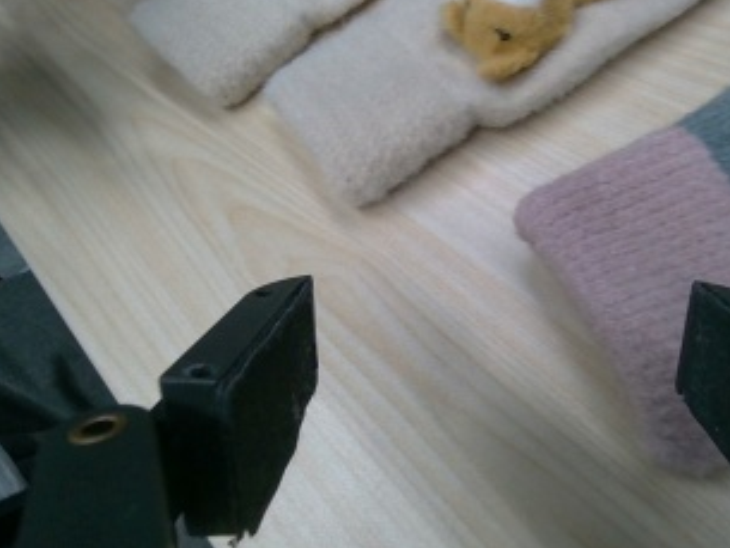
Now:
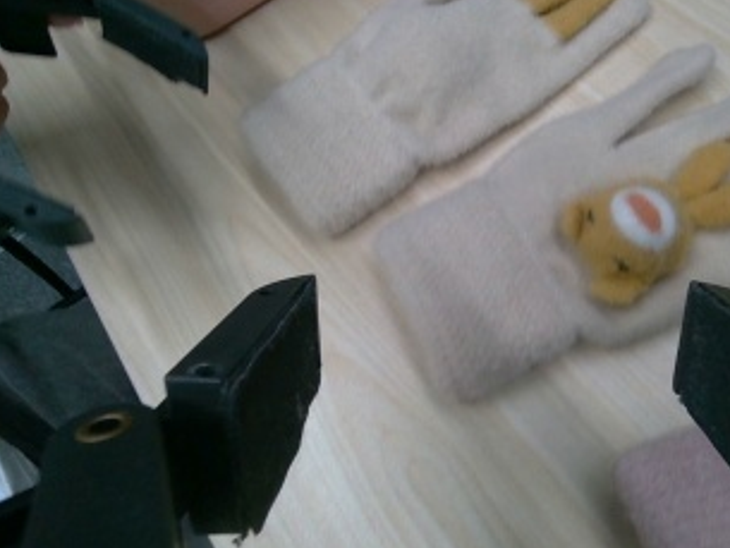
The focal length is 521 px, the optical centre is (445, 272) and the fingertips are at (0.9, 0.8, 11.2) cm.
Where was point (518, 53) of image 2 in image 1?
out of view
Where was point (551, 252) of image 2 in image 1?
[439, 54]
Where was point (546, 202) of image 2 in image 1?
[429, 11]
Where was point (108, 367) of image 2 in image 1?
[50, 313]
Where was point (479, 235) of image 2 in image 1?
[365, 54]
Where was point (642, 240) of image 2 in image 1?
out of view
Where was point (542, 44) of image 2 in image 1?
out of view
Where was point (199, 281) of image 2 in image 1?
[104, 177]
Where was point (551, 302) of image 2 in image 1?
[441, 92]
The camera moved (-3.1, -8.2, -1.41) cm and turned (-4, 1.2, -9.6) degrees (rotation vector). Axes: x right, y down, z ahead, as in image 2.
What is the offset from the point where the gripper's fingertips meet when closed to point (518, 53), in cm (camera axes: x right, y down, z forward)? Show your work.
Same point in image 1: out of view, so can't triangulate
Depth: about 23.3 cm
Right of the camera = (x - centre x) * depth / focal length = (518 - 445) * 23.3 / 521 = 3.3 cm
Down from the camera = (y - centre y) * depth / focal length = (53 - 272) * 23.3 / 521 = -9.8 cm
Offset = (right, down, depth) - fingertips = (3.3, -9.8, 23.3) - (0.9, 0.8, 11.2) = (2.4, -10.6, 12.1) cm
Between the fingers? no
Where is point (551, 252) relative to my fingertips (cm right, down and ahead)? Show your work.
Same point in image 1: (439, 54)
Lens distortion: small
Corrected for the turn = (439, 54) rotated by (4, -1.2, 9.6) degrees = (468, 11)
Parallax in y = 11 - 252 = -241 px
Pixels from centre = 11 - 272 = -261 px
Depth = (focal length * move down - pixels from centre * move ahead) / parallax = (521 * (-8.2) - (-261) * (-1.41)) / (-241) = (-4272.2 - 368.01) / (-241) = -4640.21 / (-241) = 19.3 cm
Right of the camera = (x - centre x) * depth / focal length = (551 - 445) * 19.3 / 521 = 3.9 cm
Down from the camera = (y - centre y) * depth / focal length = (252 - 272) * 19.3 / 521 = -0.7 cm
Offset = (right, down, depth) - fingertips = (3.9, -0.7, 19.3) - (0.9, 0.8, 11.2) = (3.0, -1.5, 8.1) cm
Between the fingers? no
